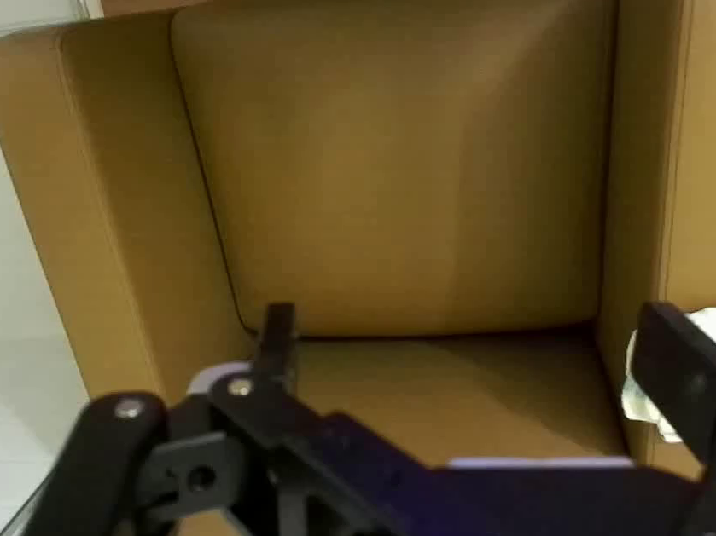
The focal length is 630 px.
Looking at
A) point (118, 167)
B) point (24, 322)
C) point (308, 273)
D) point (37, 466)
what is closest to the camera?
point (118, 167)

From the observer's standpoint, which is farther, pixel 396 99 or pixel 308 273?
pixel 308 273

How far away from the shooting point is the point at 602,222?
81.4 cm

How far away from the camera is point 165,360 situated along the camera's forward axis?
757 millimetres

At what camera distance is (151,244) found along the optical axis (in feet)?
2.44

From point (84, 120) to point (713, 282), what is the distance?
24.82 inches

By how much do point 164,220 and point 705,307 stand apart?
1.987 ft

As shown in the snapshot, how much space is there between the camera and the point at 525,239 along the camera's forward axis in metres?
0.83

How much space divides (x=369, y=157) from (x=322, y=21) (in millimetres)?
174

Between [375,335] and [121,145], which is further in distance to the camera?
[375,335]

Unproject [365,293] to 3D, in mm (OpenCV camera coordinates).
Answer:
(11, 37, 913)

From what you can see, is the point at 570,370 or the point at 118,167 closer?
the point at 118,167

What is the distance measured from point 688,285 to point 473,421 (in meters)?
0.33

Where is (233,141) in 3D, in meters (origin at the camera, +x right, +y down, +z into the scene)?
(-0.168, -0.170, 0.841)

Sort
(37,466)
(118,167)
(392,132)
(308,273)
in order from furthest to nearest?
(37,466) > (308,273) > (392,132) > (118,167)

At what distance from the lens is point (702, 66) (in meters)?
0.51

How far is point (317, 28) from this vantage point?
2.492 feet

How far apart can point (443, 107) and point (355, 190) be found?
15.7 cm

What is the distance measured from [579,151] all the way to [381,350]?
1.373 feet

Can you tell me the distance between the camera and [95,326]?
73.0 cm

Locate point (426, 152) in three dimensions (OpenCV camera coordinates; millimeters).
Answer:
(87, -147, 795)

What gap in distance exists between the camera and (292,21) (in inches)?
30.13

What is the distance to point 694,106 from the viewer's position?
52.4cm
